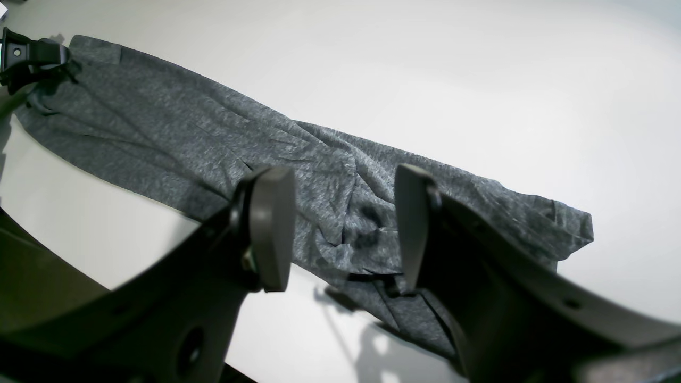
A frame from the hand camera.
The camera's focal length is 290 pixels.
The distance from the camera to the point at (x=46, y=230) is 343 mm.
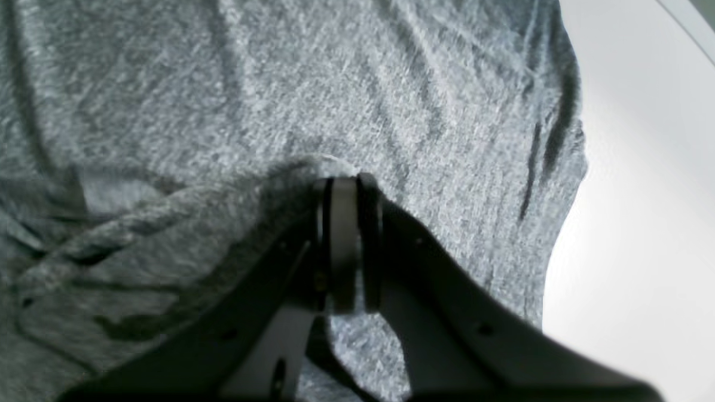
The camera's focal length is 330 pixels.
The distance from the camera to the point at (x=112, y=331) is 126 mm.
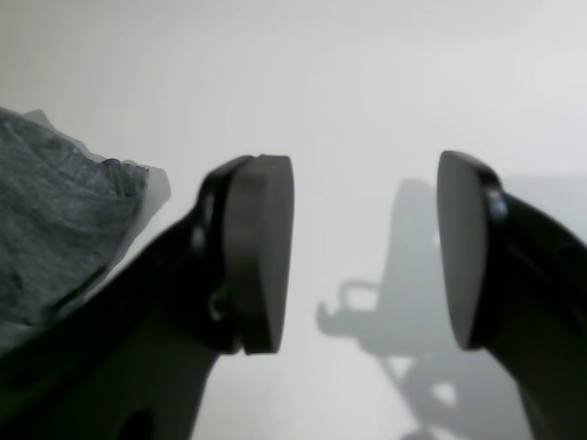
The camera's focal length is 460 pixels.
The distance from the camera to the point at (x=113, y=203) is 269 mm.
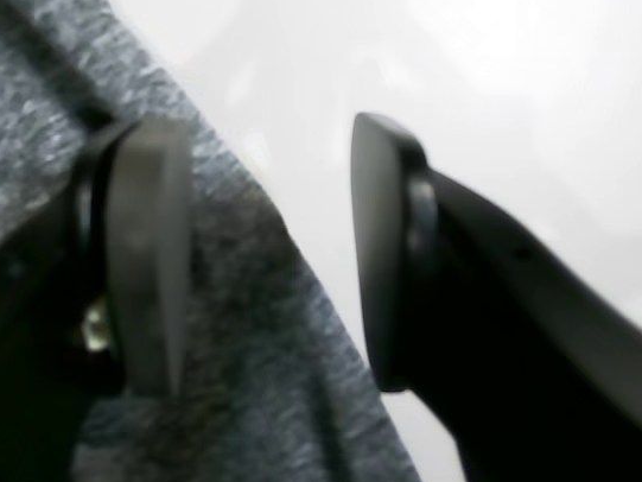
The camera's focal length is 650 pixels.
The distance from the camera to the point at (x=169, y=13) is 125 mm.
